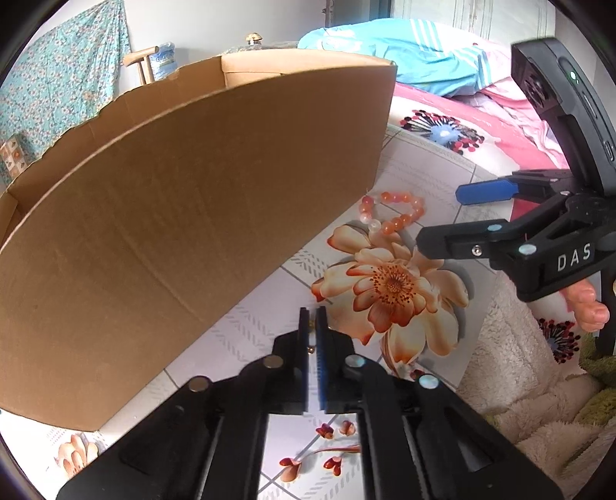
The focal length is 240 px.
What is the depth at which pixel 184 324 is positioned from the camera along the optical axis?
0.10 metres

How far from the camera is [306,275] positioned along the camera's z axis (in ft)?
0.49

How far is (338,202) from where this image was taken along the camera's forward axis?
0.533 feet

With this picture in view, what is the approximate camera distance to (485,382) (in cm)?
14.0

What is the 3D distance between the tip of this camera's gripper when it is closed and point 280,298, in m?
0.02

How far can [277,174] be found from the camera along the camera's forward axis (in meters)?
0.10

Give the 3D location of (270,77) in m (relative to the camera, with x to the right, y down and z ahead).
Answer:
(-0.012, -0.058, 0.059)

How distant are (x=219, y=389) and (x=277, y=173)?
0.283 feet

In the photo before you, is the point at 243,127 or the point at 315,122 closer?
the point at 243,127

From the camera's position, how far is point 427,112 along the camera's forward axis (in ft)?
0.88

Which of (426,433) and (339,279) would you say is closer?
(426,433)

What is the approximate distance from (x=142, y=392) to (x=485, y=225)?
0.20 metres

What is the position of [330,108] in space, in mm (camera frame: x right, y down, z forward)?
(10, -68, 91)

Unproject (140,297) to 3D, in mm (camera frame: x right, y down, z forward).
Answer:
(-63, 14, 72)

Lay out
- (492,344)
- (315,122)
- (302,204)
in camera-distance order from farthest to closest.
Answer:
(492,344), (302,204), (315,122)

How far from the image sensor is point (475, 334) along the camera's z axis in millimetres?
121

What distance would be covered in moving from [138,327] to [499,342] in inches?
9.75

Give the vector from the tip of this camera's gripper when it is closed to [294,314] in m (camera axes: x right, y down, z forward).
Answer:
(-0.008, -0.003, 0.003)

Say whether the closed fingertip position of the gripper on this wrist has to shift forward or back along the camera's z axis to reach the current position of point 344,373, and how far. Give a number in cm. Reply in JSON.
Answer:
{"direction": "back", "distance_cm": 5.6}

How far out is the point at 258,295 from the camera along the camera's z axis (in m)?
0.14

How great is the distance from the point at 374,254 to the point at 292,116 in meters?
0.11

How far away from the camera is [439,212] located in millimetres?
181

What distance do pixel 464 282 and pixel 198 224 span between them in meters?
0.17

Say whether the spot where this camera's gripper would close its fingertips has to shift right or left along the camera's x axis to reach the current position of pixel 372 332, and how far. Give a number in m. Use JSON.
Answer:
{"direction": "right", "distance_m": 0.036}

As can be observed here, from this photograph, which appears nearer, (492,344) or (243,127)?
(243,127)

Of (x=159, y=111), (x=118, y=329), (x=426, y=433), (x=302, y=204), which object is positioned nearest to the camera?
(x=426, y=433)

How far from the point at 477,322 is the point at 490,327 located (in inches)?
1.93
